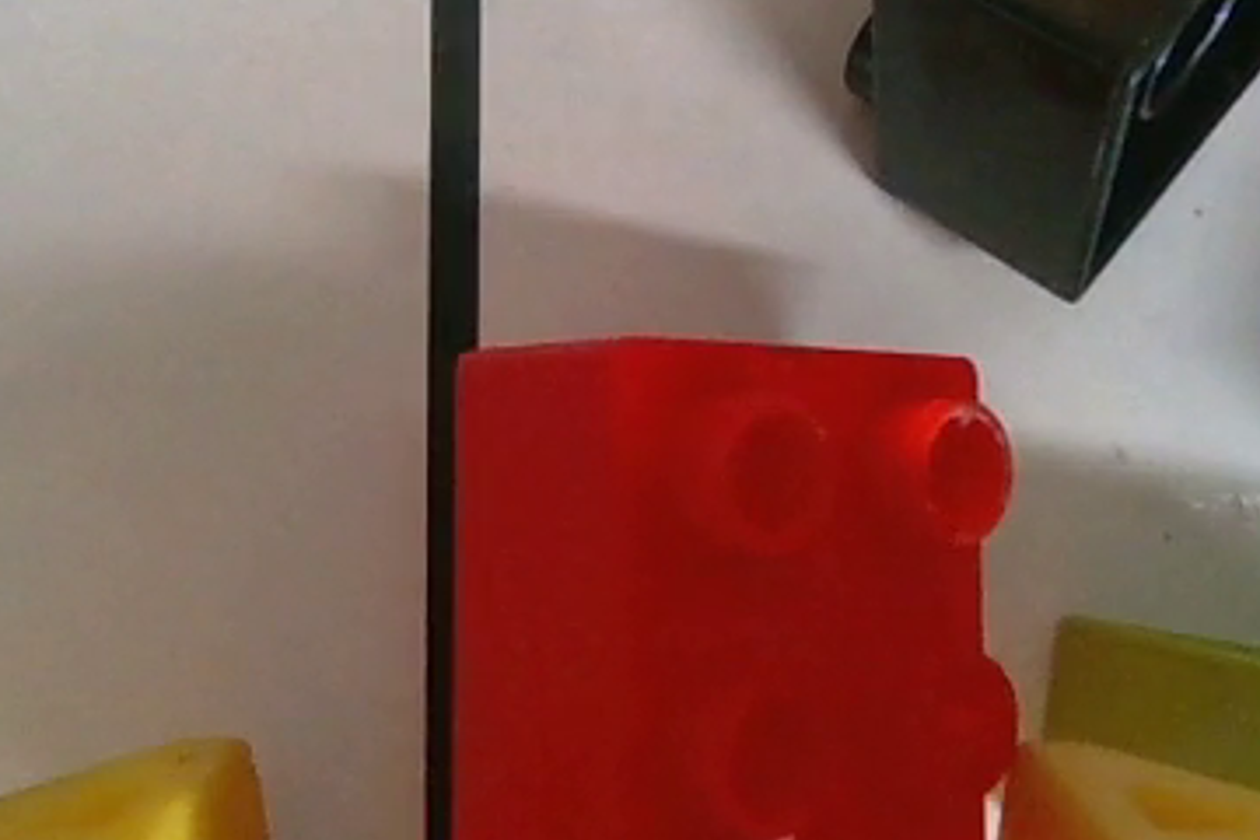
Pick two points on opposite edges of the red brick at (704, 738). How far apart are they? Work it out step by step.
Real span ≈ 3.6 cm
Edge pixels: (456, 738), (1016, 738)
Apparent span = 1016 − 456 = 560 px
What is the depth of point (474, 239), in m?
0.108
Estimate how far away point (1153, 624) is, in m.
0.117
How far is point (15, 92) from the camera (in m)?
0.102
